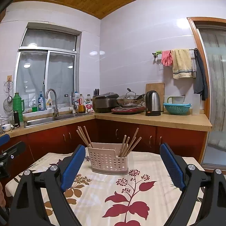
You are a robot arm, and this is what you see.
distance camera to the counter @ [182, 122]: 61.0 cm
lens-to-spot at pixel [87, 108] distance: 142.9 cm
the spot at pixel [165, 198] vs the spot at pixel [67, 135] farther: the spot at pixel [67, 135]
distance camera to the spot at pixel [173, 131]: 64.7 cm
greater camera distance (the spot at pixel [200, 130], the spot at pixel [198, 76]): the spot at pixel [198, 76]
depth to the spot at pixel [99, 155]: 45.5 cm
3D distance between the spot at pixel [67, 135] and the counter @ [182, 122]: 99.4 cm
Euclidean distance the spot at pixel [87, 108] to the spot at pixel [198, 76]: 140.8 cm
